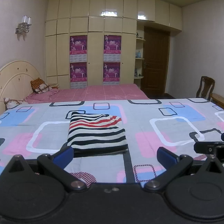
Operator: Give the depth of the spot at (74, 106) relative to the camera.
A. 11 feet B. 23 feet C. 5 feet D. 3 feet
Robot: D.
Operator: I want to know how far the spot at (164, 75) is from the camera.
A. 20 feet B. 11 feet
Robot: B.
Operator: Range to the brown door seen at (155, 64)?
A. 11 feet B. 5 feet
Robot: A.
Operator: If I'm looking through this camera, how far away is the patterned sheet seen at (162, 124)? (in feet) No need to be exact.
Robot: 2 feet
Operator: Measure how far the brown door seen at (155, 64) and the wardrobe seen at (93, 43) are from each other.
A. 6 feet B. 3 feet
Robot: A.
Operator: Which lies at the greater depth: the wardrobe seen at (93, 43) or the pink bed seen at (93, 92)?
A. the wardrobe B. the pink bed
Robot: A.
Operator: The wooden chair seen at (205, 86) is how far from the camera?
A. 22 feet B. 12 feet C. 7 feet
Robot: C.
